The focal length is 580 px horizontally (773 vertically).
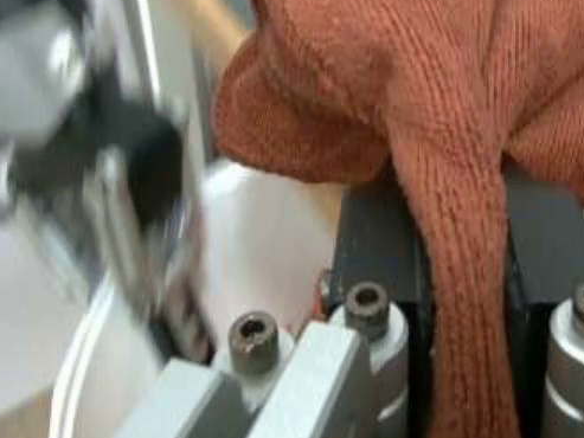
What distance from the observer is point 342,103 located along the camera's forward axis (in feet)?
0.386

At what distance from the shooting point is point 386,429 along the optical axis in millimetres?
89

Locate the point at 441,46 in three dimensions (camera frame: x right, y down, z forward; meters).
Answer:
(0.029, -0.025, 0.107)

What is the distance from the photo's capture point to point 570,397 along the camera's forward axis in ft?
0.267

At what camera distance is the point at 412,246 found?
101 millimetres

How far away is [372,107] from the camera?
0.116 meters

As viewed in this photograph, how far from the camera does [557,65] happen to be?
0.121 m

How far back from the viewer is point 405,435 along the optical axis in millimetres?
92

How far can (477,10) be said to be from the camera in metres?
0.115

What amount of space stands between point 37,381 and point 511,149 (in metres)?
1.115

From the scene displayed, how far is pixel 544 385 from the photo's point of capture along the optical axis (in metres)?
0.088

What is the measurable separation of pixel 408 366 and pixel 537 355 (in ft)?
0.070

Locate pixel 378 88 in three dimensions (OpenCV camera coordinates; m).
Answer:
(0.018, -0.020, 0.114)

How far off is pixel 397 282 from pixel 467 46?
41 mm

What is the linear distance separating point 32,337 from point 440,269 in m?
1.076

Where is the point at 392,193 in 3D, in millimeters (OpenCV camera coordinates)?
(20, -4, 112)

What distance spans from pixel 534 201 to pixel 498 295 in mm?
19
